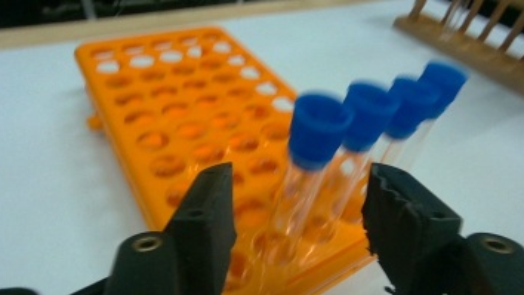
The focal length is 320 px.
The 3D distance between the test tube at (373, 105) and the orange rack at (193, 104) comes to 141 millimeters.
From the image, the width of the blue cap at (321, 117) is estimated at 14 millimeters.
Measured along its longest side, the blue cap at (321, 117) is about 21 millimeters.
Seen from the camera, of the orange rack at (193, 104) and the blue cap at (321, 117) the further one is the orange rack.
